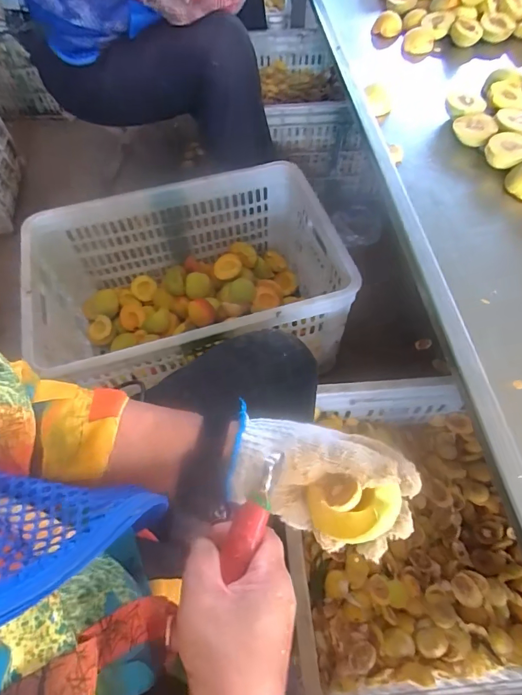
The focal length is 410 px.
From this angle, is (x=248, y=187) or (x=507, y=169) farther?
(x=248, y=187)

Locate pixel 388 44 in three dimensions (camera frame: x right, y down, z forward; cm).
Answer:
(24.6, -58.5, 79.4)

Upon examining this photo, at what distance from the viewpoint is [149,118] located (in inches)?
35.36

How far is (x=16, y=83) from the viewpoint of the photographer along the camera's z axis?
1254mm

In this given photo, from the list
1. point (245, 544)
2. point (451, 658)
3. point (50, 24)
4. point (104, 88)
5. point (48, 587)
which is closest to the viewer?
point (48, 587)

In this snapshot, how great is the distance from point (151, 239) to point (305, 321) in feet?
1.287

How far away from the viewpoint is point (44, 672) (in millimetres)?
176

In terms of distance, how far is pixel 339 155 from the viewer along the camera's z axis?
1039 mm

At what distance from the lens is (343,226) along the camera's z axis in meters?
1.026

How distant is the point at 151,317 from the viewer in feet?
2.763

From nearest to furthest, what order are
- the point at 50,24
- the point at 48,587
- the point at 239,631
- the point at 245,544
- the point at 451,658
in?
1. the point at 48,587
2. the point at 239,631
3. the point at 245,544
4. the point at 451,658
5. the point at 50,24

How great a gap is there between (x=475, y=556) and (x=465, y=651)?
13.6 centimetres

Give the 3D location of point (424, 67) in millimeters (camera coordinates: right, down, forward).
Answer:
(302, -516, 760)

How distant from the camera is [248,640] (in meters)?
0.205

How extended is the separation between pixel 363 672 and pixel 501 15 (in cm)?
106.1

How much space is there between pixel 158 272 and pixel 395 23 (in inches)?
26.50

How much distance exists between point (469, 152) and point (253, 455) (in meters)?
0.569

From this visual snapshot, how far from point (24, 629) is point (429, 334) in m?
0.856

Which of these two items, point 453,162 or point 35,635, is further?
point 453,162

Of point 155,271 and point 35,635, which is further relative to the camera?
point 155,271

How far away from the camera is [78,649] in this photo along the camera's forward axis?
7.48 inches

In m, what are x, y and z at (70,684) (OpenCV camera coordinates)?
(-0.083, 0.146, 0.179)

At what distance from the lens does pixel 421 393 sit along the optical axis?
0.570 m
